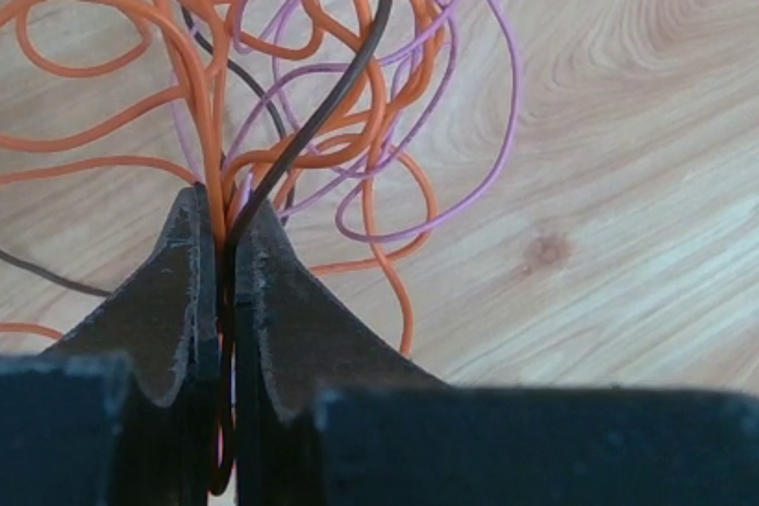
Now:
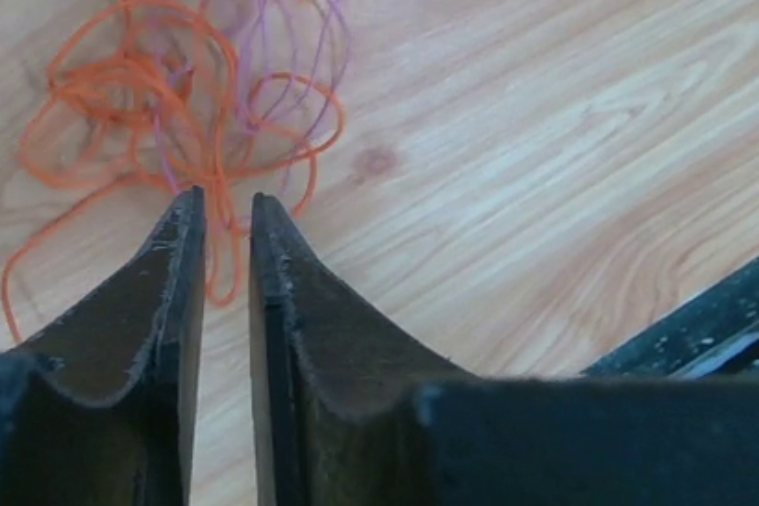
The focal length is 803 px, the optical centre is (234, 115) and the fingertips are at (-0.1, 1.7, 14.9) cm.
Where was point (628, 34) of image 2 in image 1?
out of view
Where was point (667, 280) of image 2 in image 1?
out of view
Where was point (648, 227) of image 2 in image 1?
out of view
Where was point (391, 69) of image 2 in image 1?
[576, 151]
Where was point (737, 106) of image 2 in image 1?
out of view
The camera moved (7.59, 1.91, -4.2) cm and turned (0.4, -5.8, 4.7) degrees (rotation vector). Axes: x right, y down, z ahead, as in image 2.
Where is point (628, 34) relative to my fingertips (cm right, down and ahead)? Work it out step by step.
Match in image 1: out of view, so can't triangulate
Depth by eye: about 28.9 cm
Right of the camera = (x - centre x) * depth / focal length = (628 - 234) * 28.9 / 803 = 14.2 cm
Down from the camera = (y - centre y) * depth / focal length = (34 - 115) * 28.9 / 803 = -2.9 cm
Offset = (right, down, depth) - fingertips = (14.2, -2.9, 28.9) - (-0.1, 1.7, 14.9) = (14.3, -4.6, 14.0) cm
Between the fingers? no
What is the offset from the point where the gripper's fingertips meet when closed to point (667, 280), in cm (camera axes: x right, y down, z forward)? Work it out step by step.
Match in image 1: out of view, so can't triangulate
Depth by eye: about 30.6 cm
Right of the camera: about 16.7 cm
Down from the camera: about 6.4 cm
Offset = (right, down, depth) - fingertips = (16.7, 6.4, 30.6) - (-0.1, 1.7, 14.9) = (16.8, 4.7, 15.7) cm
Between the fingers? no
